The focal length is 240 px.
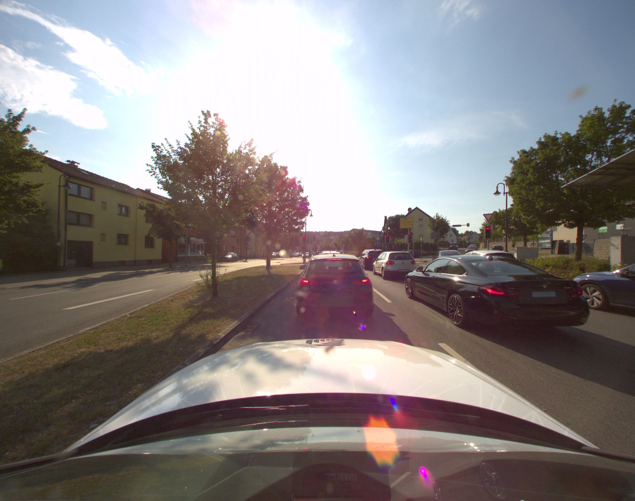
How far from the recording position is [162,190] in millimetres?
6816

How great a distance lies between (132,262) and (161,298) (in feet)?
68.9

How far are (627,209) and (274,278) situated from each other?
1738 centimetres

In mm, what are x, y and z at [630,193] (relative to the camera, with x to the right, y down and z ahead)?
(14836, -2647, 11438)

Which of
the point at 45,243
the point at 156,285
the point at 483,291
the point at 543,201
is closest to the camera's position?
the point at 483,291

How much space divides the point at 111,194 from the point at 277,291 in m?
22.7

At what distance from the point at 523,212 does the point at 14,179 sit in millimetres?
27418

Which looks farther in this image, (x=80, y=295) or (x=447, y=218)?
(x=447, y=218)

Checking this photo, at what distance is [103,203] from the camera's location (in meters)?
20.8

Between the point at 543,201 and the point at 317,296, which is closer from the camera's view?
the point at 317,296

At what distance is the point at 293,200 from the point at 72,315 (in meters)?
11.8

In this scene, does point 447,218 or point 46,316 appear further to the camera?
point 447,218

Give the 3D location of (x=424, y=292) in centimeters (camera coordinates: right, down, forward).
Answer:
(333, 138, 768)

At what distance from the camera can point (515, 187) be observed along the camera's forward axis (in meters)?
13.5

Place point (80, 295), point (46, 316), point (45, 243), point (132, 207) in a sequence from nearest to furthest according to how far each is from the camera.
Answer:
point (46, 316)
point (80, 295)
point (45, 243)
point (132, 207)

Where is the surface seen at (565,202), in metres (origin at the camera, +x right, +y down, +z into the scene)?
(14.75, -2.79, 14.41)

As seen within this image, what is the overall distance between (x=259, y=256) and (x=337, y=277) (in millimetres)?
62996

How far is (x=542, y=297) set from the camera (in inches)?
152

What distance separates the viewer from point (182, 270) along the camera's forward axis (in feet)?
66.9

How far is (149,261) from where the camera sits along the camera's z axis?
86.8 feet

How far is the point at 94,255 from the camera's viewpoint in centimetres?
1990

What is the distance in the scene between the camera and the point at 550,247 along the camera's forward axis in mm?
37045

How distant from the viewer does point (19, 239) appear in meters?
15.3
